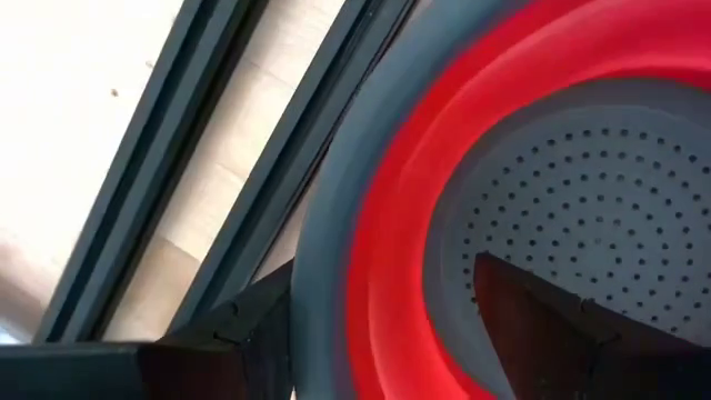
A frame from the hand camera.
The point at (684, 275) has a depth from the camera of 14.2 cm.
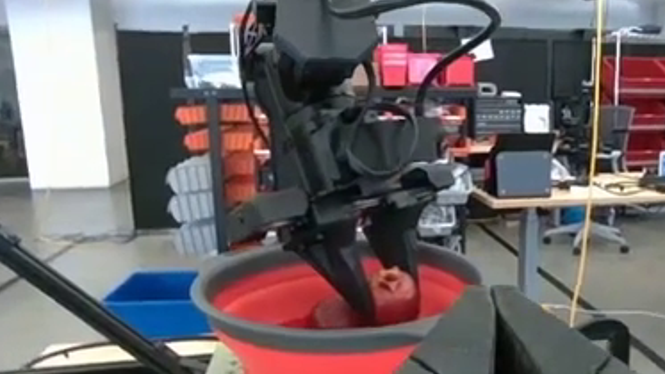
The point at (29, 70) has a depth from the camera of 542.0 cm.
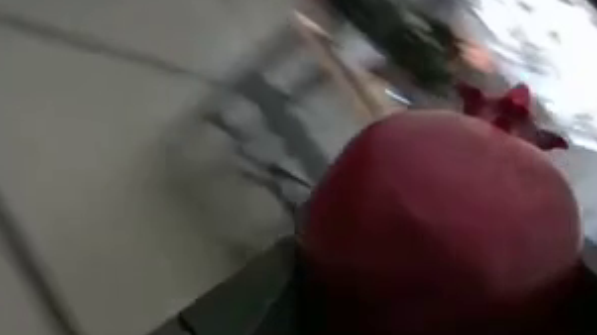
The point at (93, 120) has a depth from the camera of 264.2 cm.
